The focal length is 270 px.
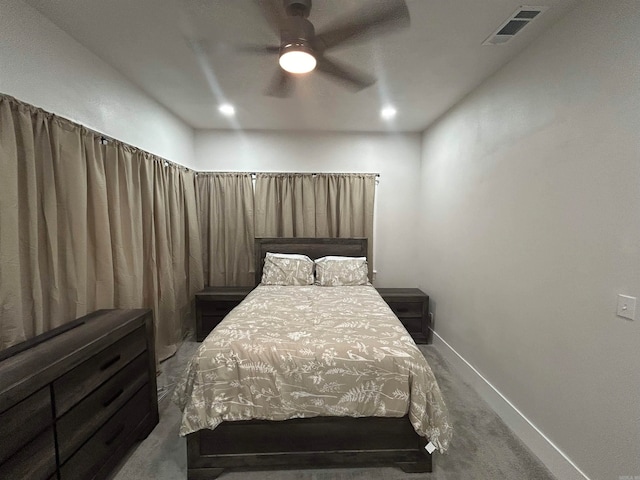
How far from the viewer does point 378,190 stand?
382cm

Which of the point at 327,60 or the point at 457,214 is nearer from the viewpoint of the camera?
the point at 327,60

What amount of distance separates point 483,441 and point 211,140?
4.20 m

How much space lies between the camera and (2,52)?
56.6 inches

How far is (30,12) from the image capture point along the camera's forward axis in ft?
5.11

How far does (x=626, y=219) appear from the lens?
1245 mm

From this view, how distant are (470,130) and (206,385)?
9.58 feet

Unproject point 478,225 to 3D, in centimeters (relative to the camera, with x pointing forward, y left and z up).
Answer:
(239, -140, 13)

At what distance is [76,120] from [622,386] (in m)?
3.50

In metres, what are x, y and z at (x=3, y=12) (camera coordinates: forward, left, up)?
(1.43, 1.68, 1.20)

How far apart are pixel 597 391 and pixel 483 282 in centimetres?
103

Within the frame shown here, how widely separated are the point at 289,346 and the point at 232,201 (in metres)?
2.65

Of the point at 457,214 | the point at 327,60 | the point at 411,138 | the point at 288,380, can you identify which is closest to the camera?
the point at 288,380

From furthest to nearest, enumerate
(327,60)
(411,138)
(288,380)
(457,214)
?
(411,138) → (457,214) → (327,60) → (288,380)

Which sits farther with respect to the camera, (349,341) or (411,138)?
(411,138)

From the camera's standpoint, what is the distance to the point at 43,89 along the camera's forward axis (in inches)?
65.1

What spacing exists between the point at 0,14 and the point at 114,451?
2430 millimetres

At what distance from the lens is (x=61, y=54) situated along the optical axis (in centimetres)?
176

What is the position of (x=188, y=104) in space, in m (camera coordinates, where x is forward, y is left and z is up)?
(2.84, 1.38, 1.42)

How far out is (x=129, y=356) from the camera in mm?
1689

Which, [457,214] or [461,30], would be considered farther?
[457,214]

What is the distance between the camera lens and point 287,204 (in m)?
3.73

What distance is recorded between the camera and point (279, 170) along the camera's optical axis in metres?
3.77
